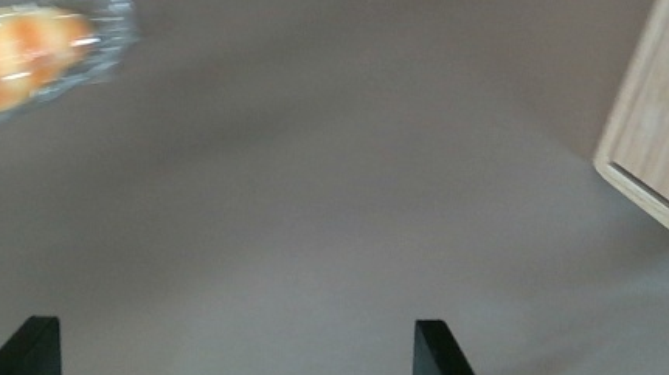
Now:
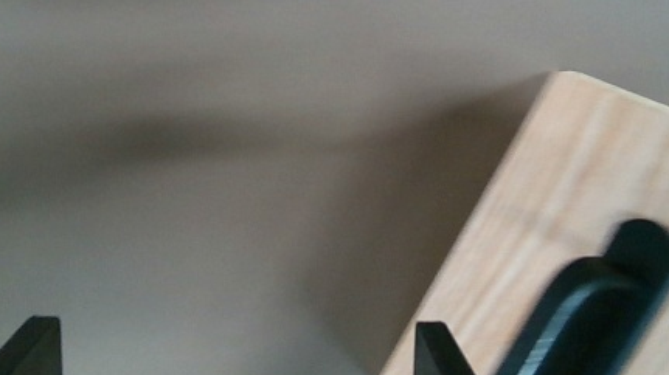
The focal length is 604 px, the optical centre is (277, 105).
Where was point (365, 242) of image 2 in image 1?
[557, 3]
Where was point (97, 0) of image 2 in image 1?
out of view
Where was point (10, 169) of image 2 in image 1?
out of view
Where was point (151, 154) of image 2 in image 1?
out of view
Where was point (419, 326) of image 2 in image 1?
on the gripper
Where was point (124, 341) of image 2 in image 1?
[333, 142]
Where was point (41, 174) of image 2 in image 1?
out of view
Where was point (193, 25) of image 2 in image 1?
out of view
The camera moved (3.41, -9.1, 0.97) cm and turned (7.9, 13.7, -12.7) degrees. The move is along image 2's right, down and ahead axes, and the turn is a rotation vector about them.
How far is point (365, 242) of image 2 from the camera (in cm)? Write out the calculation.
Same point in image 1: (557, 3)
Lens distortion: small
With the camera's turn undone = (557, 3) rotated by (-7.9, -13.7, 12.7) degrees = (401, 135)
Disparity in y = 135 − 242 = -107 px
Pixels from centre = 135 − 105 = 30 px
Depth = (focal length × move down − pixels from centre × move ahead) / disparity = (604 × (-9.1) − 30 × 0.97) / (-107) = (-5496.4 − 29.1) / (-107) = -5525.5 / (-107) = 51.6 cm
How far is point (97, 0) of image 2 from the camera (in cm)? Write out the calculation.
Same point in image 1: out of view, so can't triangulate
Depth ≈ 36.5 cm
